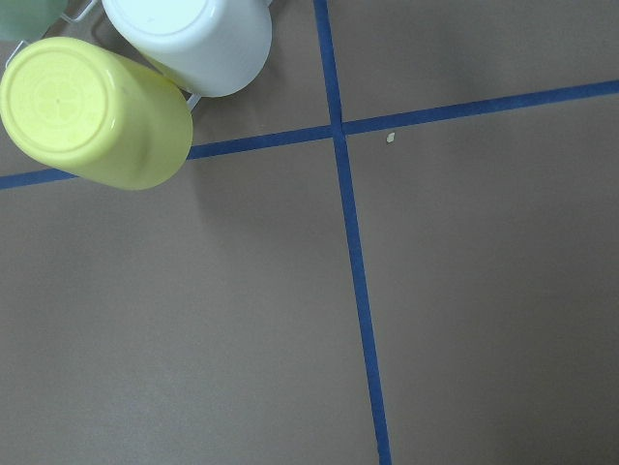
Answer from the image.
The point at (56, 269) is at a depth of 14.4 inches.
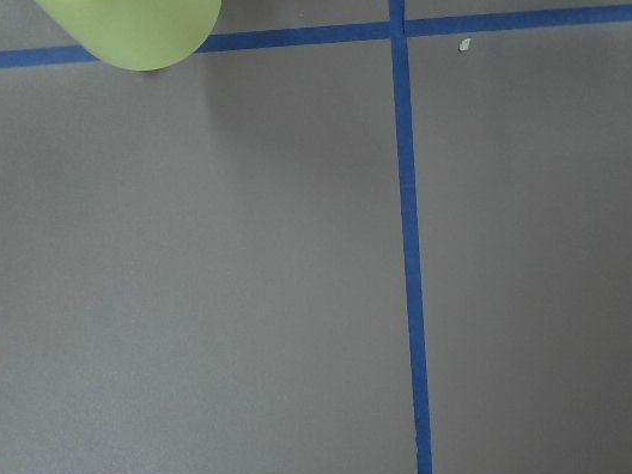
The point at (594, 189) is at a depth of 13.4 inches.
